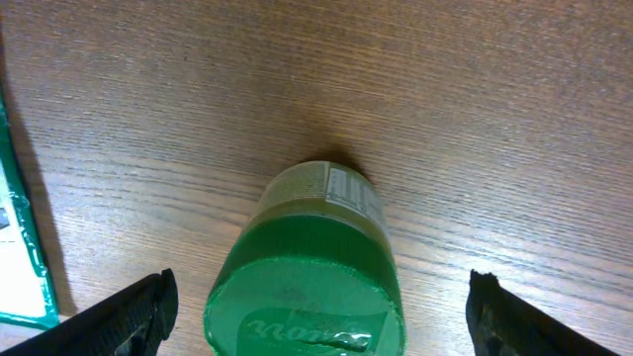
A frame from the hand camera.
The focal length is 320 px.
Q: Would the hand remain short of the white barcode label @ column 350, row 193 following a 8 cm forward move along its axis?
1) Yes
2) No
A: 2) No
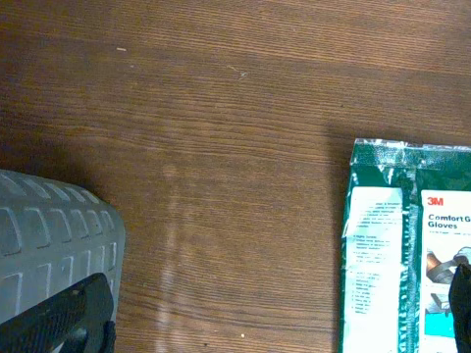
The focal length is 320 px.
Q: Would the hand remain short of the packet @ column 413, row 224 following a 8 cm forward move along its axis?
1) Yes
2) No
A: 1) Yes
